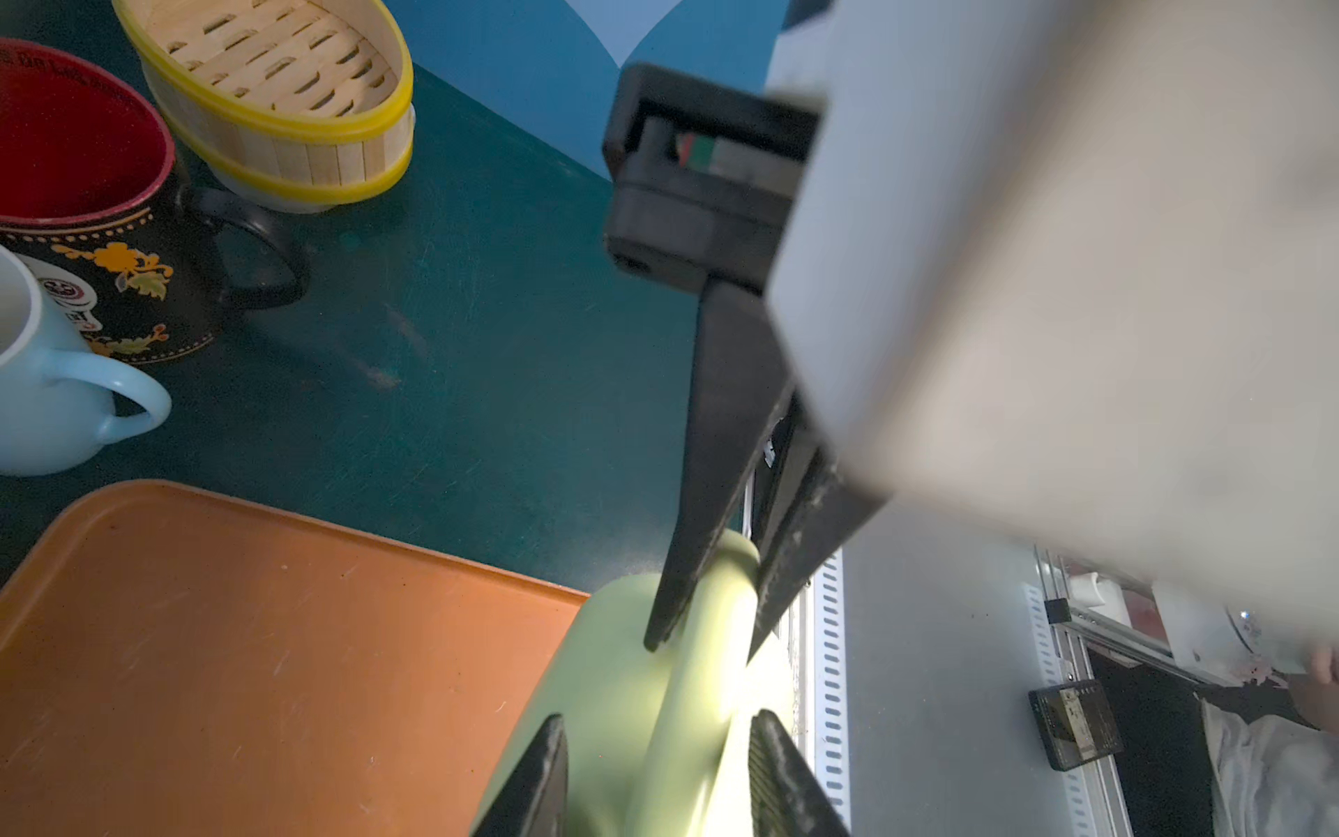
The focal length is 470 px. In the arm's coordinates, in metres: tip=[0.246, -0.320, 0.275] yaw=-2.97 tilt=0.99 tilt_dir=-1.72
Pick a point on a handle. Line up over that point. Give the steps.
Handle: at (211, 204)
Where the gripper would land: (661, 719)
Gap right in the picture ≈ -0.184 m
Gap up in the picture ≈ 0.219 m
Picture right, in the arm's axes = (cos(yaw), sin(yaw)) = (cos(-2.97), sin(-2.97)) = (-0.985, -0.171)
Picture up, in the arm's axes = (-sin(yaw), cos(yaw)) = (0.171, -0.985)
Move = gap right × picture right + gap up × picture up = -0.184 × (-0.985, -0.171) + 0.219 × (0.171, -0.985) = (0.219, -0.184) m
Goal = tip + move = (0.246, -0.320) + (0.219, -0.184) = (0.465, -0.504) m
Distance to move = √(0.219² + (-0.184)²) = 0.286 m
Lined up before the move (within 0.02 m)? 0.286 ≥ 0.02, so no
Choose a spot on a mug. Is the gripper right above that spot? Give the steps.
Mug: at (109, 224)
Where the gripper would land: (661, 719)
Gap right in the picture ≈ -0.207 m
Gap up in the picture ≈ 0.185 m
Picture right, in the arm's axes = (cos(yaw), sin(yaw)) = (cos(-2.97), sin(-2.97)) = (-0.985, -0.171)
Picture up, in the arm's axes = (-sin(yaw), cos(yaw)) = (0.171, -0.985)
Move = gap right × picture right + gap up × picture up = -0.207 × (-0.985, -0.171) + 0.185 × (0.171, -0.985) = (0.236, -0.147) m
Goal = tip + move = (0.246, -0.320) + (0.236, -0.147) = (0.482, -0.467) m
Distance to move = √(0.236² + (-0.147)²) = 0.278 m
Lined up (within 0.02 m)? 0.278 ≥ 0.02, so no
